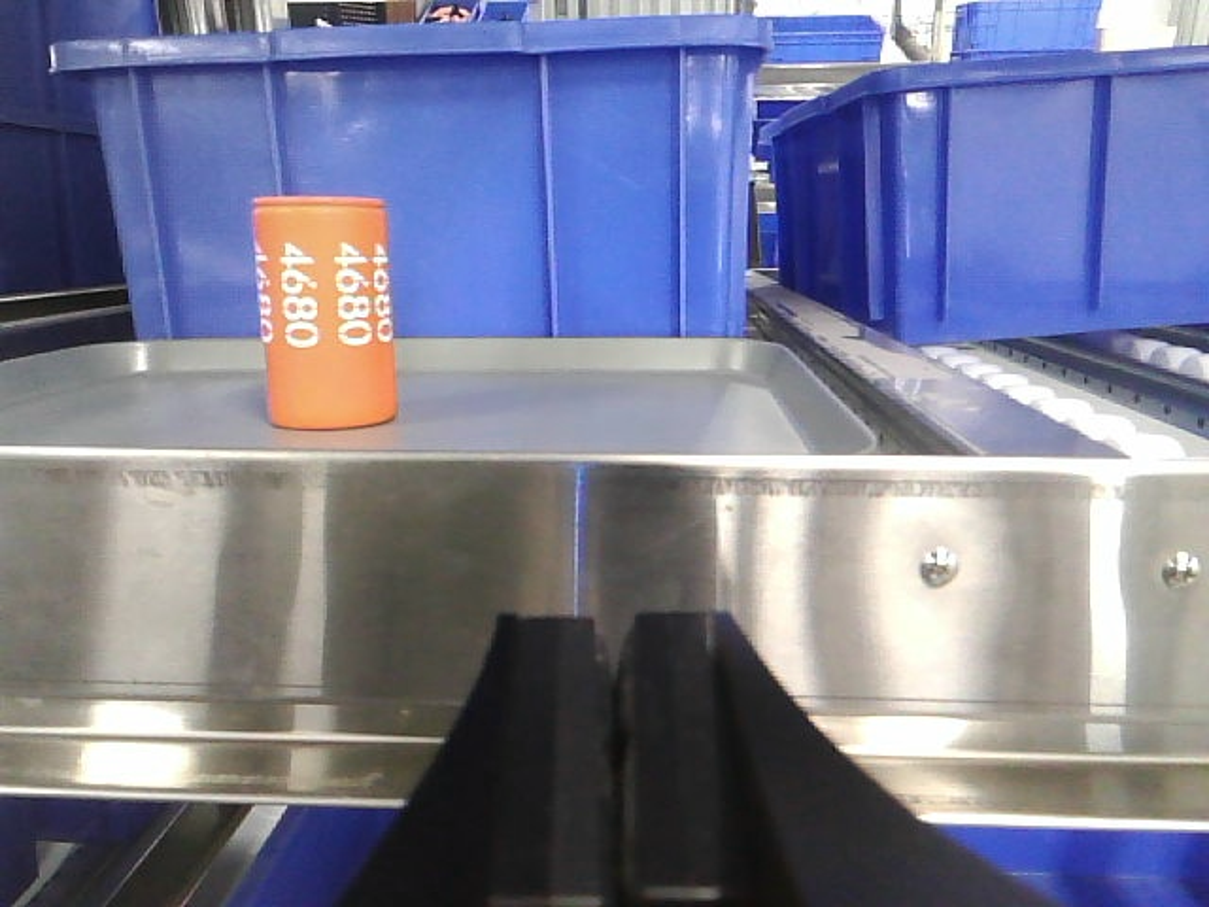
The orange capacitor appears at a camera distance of 33 centimeters.
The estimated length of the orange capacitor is 8 centimeters.
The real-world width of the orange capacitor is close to 5 centimeters.
